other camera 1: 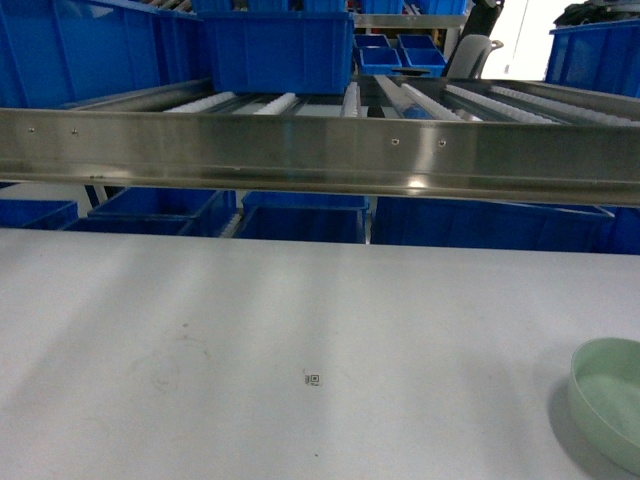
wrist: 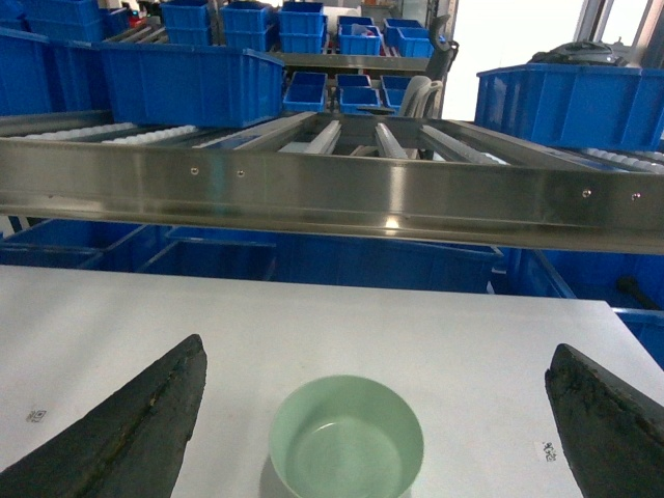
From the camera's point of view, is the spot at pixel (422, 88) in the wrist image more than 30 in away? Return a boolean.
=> True
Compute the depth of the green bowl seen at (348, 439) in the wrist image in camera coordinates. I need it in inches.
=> 14.6 in.
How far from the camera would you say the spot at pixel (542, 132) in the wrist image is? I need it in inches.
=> 36.9 in.
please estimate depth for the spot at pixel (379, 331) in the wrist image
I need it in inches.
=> 19.9 in.
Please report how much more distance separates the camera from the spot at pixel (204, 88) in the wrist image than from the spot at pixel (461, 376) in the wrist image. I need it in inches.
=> 20.2 in.
